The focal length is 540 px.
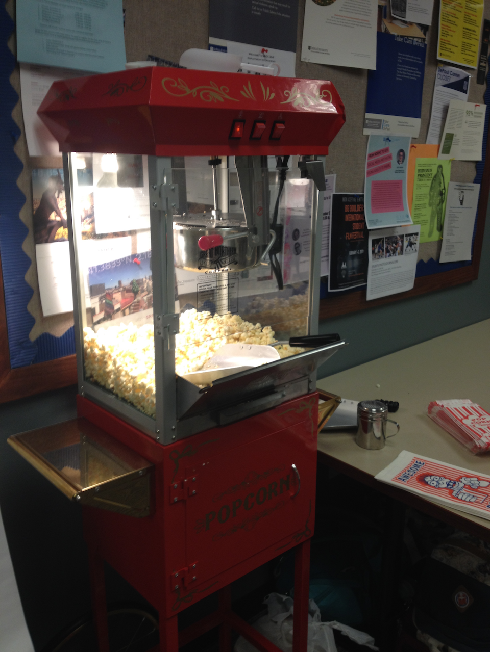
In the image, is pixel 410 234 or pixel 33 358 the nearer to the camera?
pixel 33 358

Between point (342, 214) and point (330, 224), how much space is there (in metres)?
0.06

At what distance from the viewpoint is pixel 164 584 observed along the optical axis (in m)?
0.96

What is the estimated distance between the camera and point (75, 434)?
1.04 m

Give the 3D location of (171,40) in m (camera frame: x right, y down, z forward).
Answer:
(-0.16, -0.64, 1.21)

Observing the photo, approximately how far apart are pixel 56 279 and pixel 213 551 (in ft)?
2.05

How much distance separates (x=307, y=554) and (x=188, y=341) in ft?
2.05

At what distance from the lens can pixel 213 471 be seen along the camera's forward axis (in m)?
0.99

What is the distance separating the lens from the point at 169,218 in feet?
2.68

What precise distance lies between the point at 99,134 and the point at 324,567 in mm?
1418

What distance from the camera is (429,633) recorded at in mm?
1343

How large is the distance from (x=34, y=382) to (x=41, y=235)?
0.31 m

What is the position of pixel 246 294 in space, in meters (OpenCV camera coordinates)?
(0.00, -0.06, 1.01)

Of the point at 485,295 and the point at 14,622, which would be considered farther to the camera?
the point at 485,295

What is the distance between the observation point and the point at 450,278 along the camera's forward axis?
7.77 ft

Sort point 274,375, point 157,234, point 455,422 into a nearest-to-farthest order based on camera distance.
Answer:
point 157,234, point 274,375, point 455,422

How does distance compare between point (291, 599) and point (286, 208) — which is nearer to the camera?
point (286, 208)

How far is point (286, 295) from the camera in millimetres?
1090

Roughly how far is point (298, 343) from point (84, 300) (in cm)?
42

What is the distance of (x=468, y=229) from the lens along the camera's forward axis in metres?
2.39

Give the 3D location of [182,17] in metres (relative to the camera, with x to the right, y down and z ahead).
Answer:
(-0.14, -0.70, 1.22)

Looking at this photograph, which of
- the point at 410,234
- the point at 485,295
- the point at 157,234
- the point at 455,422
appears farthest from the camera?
the point at 485,295

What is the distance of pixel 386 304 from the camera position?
6.81ft
